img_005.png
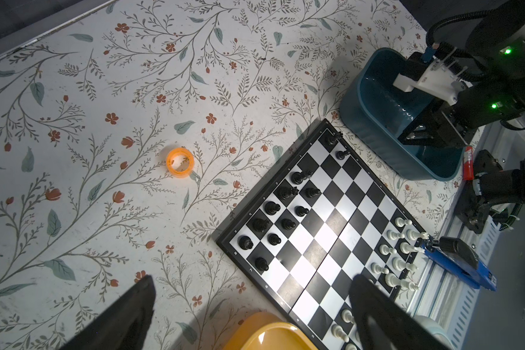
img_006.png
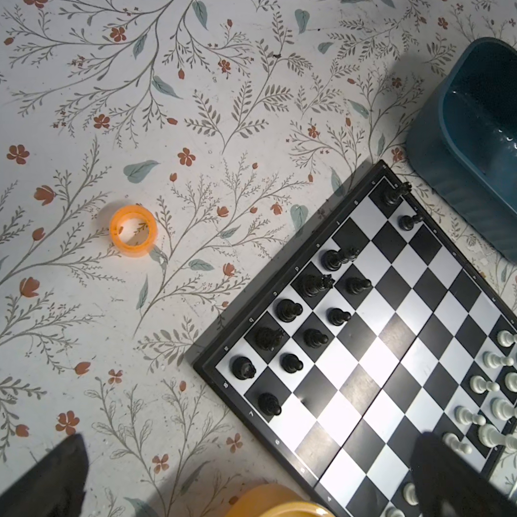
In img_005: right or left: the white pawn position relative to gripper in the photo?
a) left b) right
b) right

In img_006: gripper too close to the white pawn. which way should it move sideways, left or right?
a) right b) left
b) left

